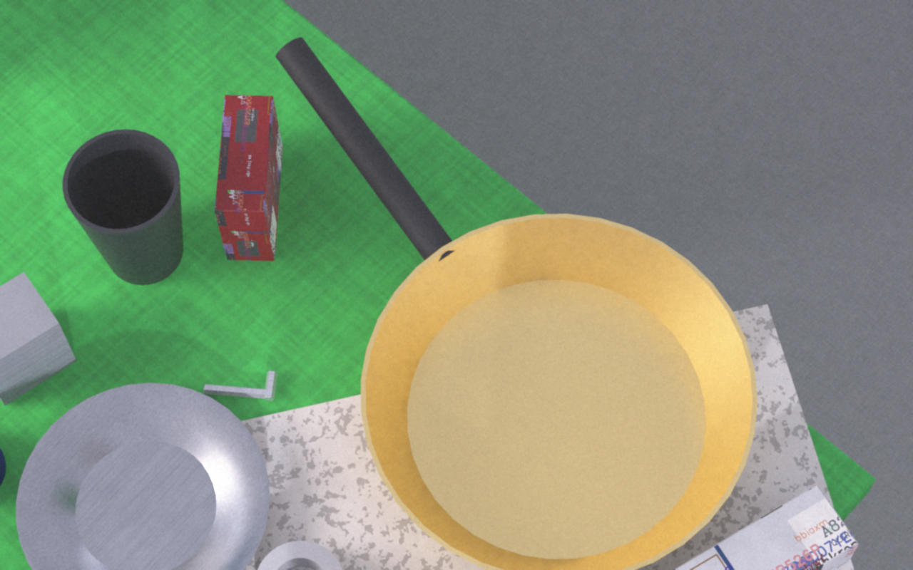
Need depth of the hex key at column 245, row 390 from the camera. Tell me briefly. Estimated at 1.30 m.
Calculate the distance from the plate at column 144, row 485 to the spot at column 292, row 469. Answer in a sentence. The distance is about 0.09 m.
Depth of the plate at column 144, row 485 from the viewer? Answer in a sentence. The camera is 1.28 m from the plate at column 144, row 485.
The spot at column 2, row 387 closer than 0.8 m to the lens? (Y/N) N
Estimate how far from the lens the box at column 249, row 177 is. Tell me briefly. Maybe 1.29 m.
